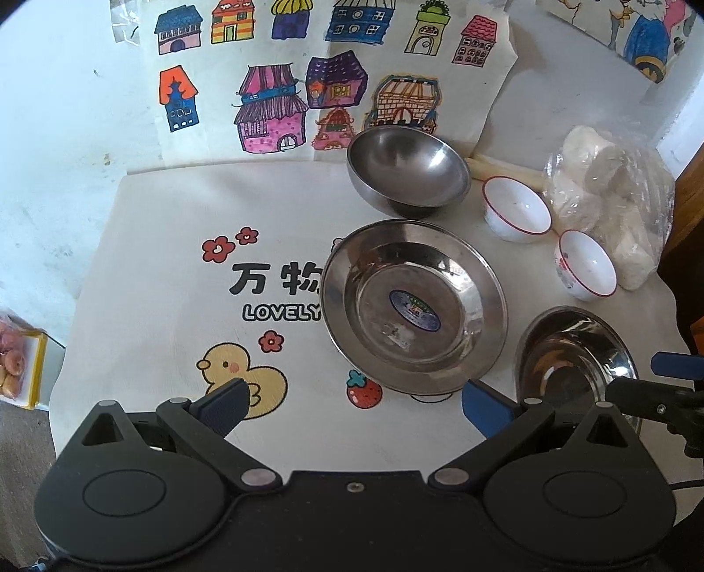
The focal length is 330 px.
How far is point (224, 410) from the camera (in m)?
0.109
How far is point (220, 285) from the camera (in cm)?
27.0
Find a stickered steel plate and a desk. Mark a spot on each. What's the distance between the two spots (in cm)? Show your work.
Stickered steel plate: at (413, 308), depth ≈ 28.3 cm
Desk: at (145, 246), depth ≈ 27.8 cm
Difference in the image plane ≈ 26.7 cm
Depth difference = 28.3 − 27.8 = 0.5 cm
Total distance = √(difference in the image plane² + depth difference²) = √(26.7² + 0.5²) = 26.7 cm
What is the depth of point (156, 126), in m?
0.279
